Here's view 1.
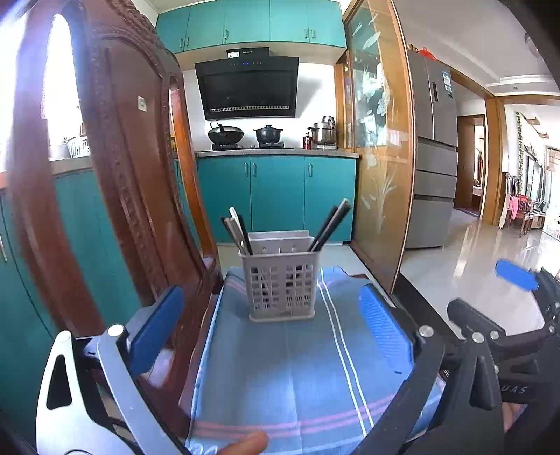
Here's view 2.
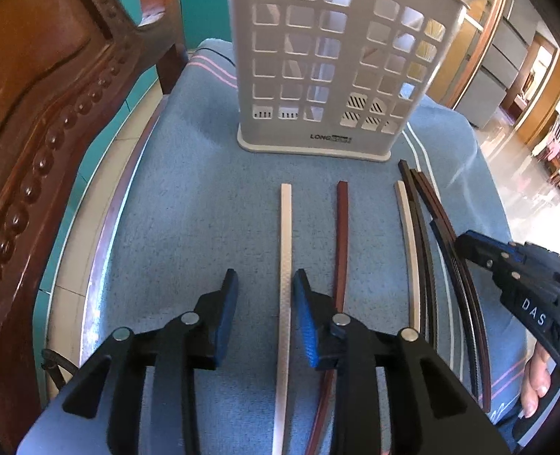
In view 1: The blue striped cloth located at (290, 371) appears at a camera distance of 0.29 m.
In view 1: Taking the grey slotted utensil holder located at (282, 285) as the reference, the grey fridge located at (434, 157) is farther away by 1.04 m.
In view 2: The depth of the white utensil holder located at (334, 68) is 0.10 m.
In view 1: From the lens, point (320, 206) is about 1.75 m away.
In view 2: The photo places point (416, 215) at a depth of 0.15 m.
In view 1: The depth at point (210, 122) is 1.95 m.
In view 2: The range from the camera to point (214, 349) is 0.07 m.
